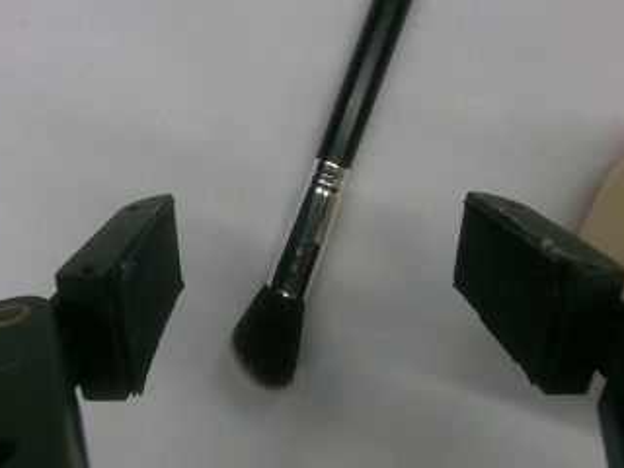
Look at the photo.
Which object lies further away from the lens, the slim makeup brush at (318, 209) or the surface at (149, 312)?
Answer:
The slim makeup brush at (318, 209), I'd say.
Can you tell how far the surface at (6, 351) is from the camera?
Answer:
Around 5.8cm.
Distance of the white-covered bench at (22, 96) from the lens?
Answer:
It's 14.6cm away.
